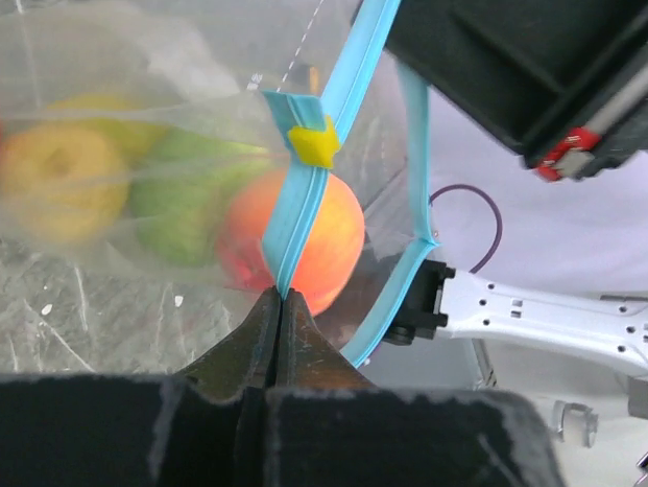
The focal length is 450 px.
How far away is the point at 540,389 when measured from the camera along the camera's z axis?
0.932 metres

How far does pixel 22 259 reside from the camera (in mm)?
297

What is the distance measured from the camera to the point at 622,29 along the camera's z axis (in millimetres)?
137

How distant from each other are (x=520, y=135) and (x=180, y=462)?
0.522 feet

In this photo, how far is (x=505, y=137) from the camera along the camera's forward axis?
0.529ft

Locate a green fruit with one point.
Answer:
(177, 201)

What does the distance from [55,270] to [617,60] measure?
13.33 inches

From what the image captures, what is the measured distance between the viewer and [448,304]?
428 millimetres

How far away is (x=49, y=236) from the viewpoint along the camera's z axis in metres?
0.309

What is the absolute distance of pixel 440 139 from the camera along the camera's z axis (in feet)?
2.200

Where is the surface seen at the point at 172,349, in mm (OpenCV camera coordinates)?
(-131, 92, 384)

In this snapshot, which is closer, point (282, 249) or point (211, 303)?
point (282, 249)

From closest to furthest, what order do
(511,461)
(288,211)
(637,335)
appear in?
(511,461)
(288,211)
(637,335)

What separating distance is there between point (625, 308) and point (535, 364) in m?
0.597

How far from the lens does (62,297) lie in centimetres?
31.6

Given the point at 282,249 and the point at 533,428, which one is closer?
the point at 533,428

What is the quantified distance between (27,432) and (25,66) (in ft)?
1.173

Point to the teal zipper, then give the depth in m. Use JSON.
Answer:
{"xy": [296, 215], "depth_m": 0.132}

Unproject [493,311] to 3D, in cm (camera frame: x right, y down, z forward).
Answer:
(15.5, 6.3, 42.0)
